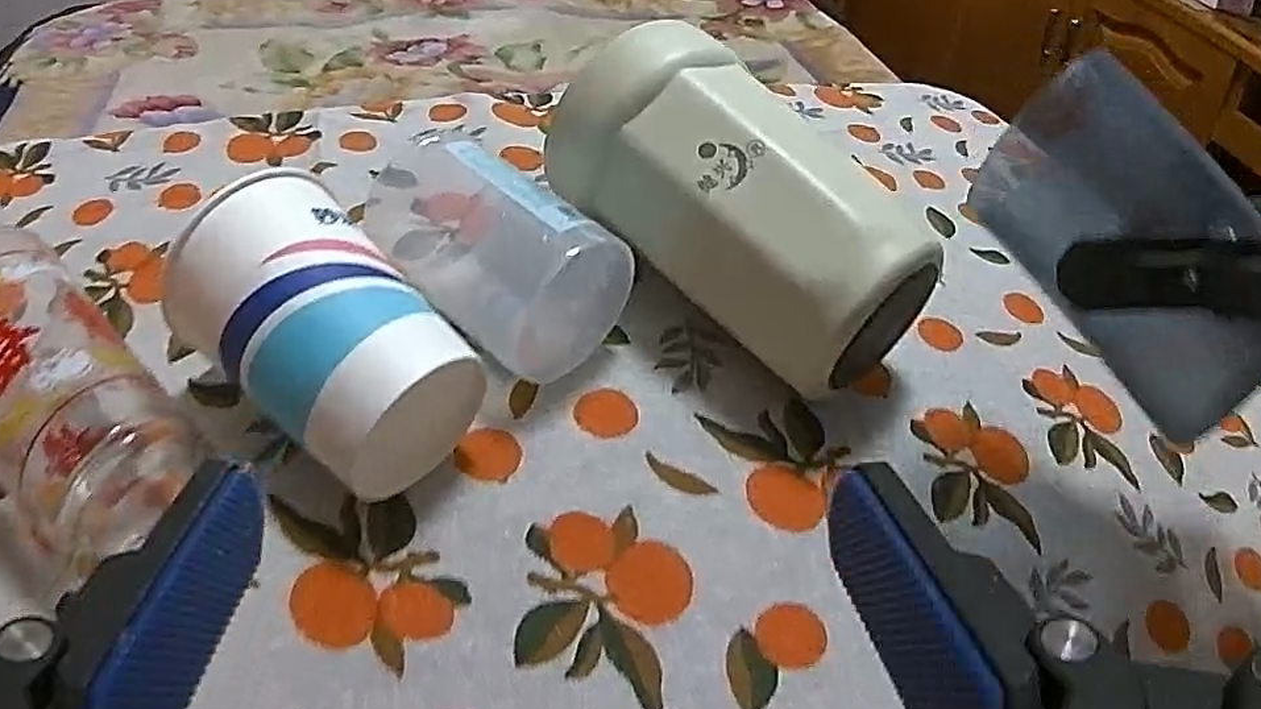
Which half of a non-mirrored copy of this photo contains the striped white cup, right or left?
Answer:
left
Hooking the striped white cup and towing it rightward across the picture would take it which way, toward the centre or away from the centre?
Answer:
toward the centre
